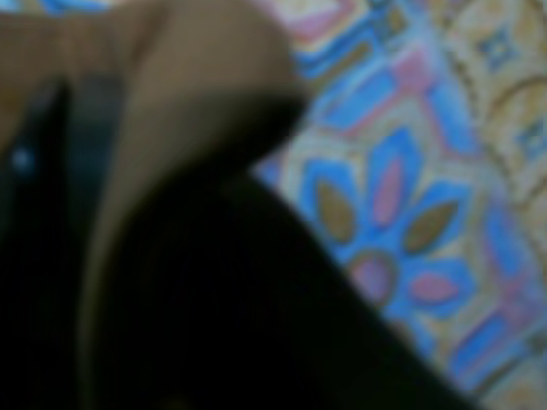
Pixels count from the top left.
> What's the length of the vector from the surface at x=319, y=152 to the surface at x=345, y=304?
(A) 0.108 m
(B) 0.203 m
A
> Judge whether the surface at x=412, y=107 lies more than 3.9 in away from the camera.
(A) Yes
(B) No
A
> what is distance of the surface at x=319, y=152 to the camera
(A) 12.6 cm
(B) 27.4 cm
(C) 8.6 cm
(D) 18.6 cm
D
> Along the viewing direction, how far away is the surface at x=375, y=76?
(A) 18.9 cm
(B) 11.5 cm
A
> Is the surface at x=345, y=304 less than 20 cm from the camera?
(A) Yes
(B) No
A
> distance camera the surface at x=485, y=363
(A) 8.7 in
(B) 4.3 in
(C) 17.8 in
A
